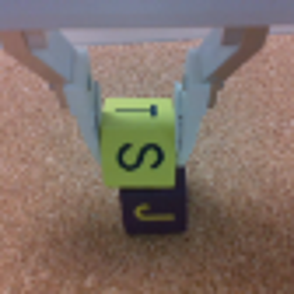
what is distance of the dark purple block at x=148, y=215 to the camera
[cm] approximately 19.9 cm
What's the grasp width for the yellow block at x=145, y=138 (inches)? approximately 1.3 in
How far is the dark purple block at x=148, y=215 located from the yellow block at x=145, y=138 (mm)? approximately 46 mm
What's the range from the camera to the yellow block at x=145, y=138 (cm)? approximately 17.9 cm
